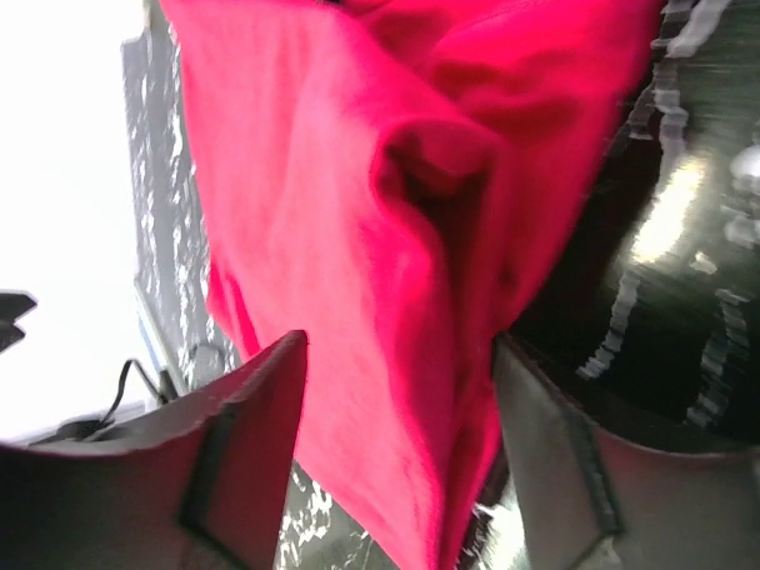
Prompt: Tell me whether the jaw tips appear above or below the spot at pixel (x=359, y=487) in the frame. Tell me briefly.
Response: The jaw tips appear above the spot at pixel (x=359, y=487) in the frame.

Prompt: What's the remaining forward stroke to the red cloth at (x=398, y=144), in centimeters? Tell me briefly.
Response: 1.4 centimetres along the approach axis.

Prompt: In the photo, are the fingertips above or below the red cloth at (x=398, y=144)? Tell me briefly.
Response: The fingertips appear below the red cloth at (x=398, y=144) in the photo.

